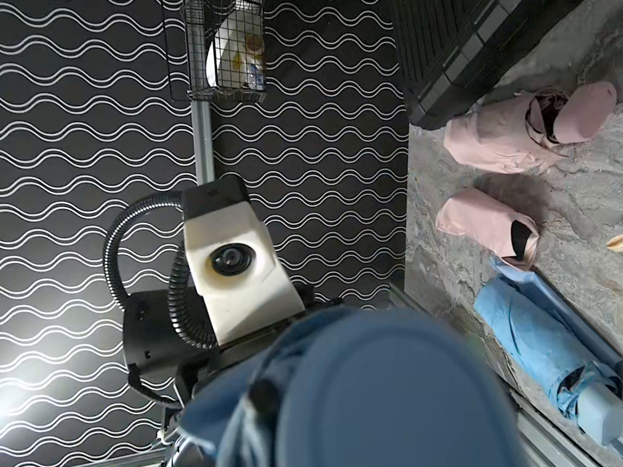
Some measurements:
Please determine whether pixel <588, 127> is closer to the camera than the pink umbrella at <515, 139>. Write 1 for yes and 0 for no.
1
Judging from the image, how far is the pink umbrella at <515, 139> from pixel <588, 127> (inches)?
2.4 in.
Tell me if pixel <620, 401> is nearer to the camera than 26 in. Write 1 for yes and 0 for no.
1
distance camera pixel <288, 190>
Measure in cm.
74.3 cm.
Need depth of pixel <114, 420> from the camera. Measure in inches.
29.8 in.
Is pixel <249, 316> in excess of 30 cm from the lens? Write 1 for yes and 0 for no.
0
